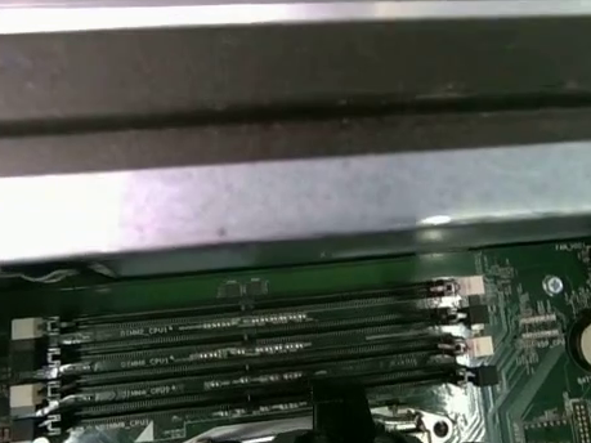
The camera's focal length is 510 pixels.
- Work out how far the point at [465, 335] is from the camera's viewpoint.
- 7 inches
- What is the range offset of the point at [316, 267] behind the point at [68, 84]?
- 6 inches
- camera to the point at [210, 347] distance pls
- 7 inches
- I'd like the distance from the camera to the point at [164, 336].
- 7 inches
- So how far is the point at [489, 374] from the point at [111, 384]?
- 5 inches
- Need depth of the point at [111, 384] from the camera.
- 7 inches
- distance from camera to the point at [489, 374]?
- 7 inches
